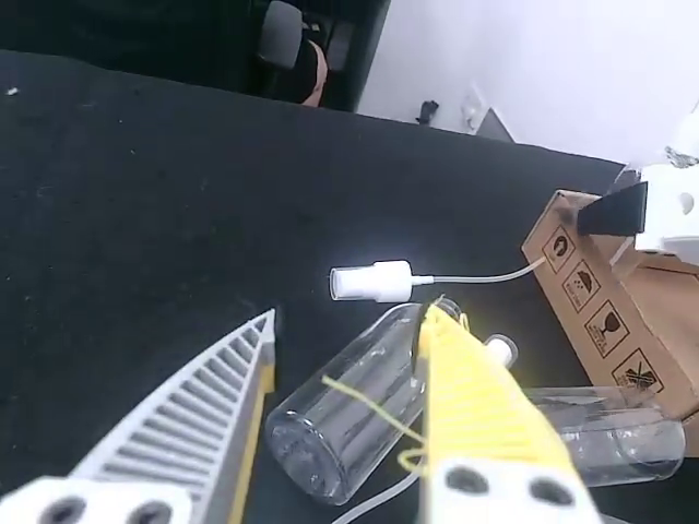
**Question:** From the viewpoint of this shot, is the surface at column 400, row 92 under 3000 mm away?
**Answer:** yes

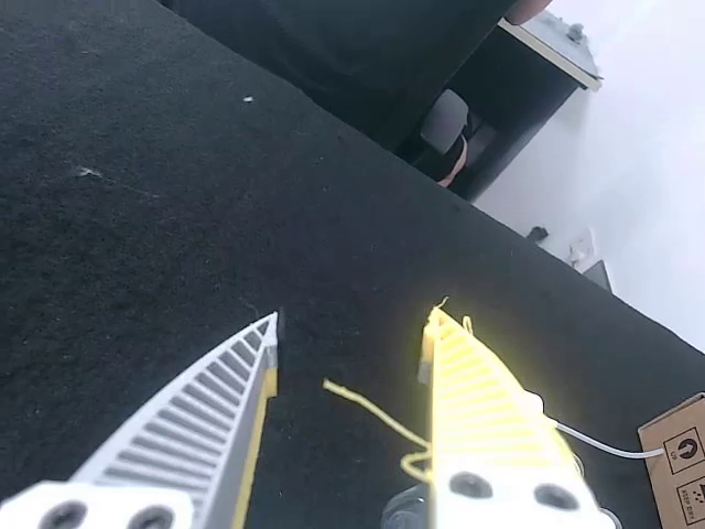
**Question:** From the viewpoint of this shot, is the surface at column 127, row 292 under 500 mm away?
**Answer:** yes

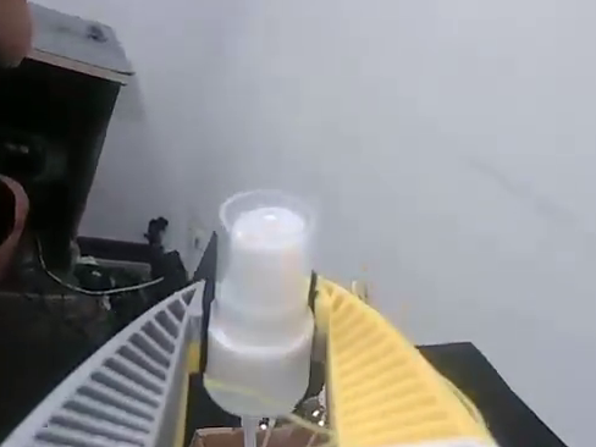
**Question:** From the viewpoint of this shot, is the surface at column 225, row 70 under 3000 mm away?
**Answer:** yes

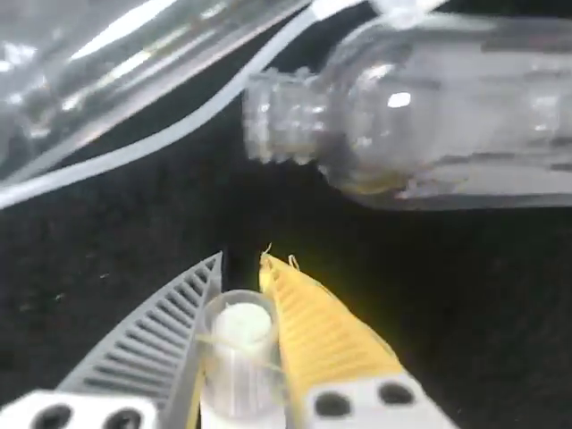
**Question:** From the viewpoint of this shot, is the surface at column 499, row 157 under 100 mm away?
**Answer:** yes

